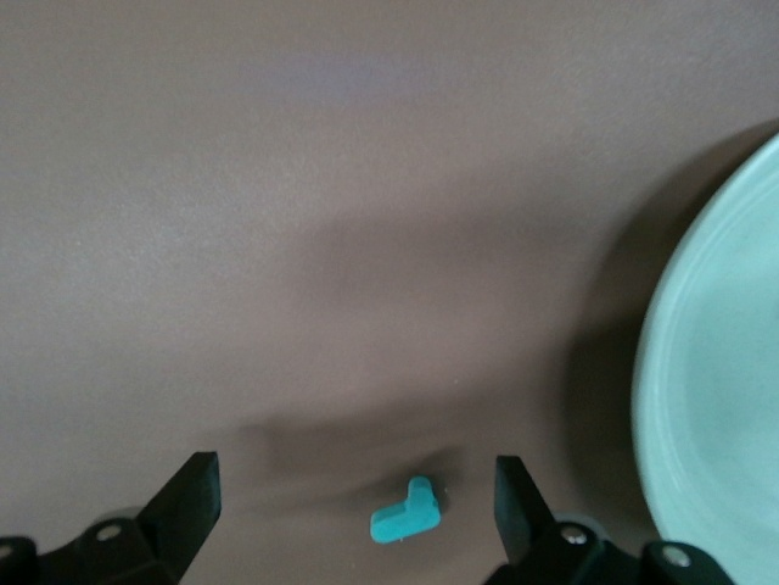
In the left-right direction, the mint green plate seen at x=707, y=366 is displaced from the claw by 118 millimeters right.
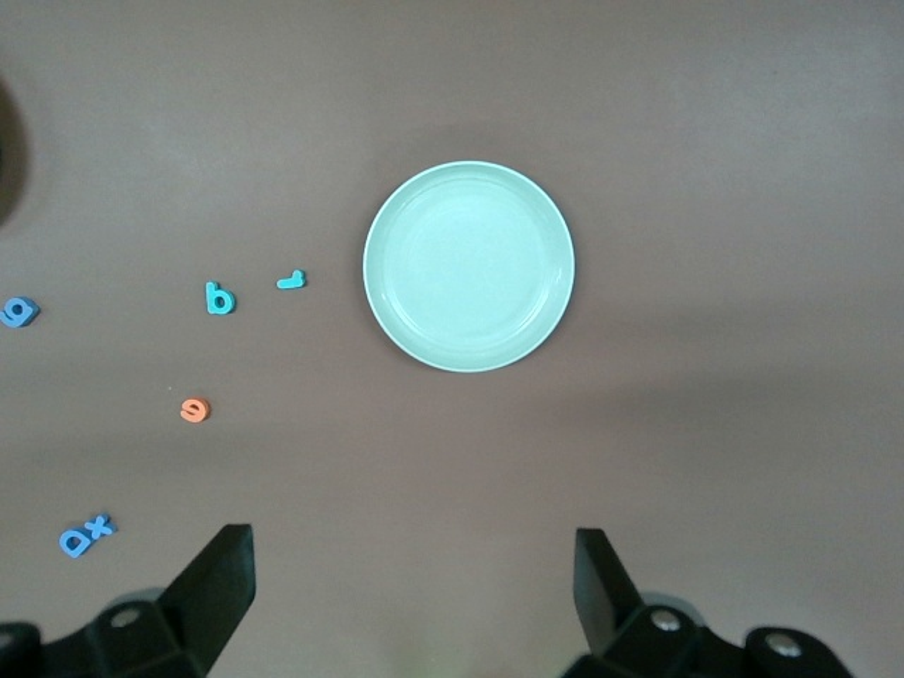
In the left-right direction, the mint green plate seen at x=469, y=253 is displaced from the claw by 28 millimeters right.
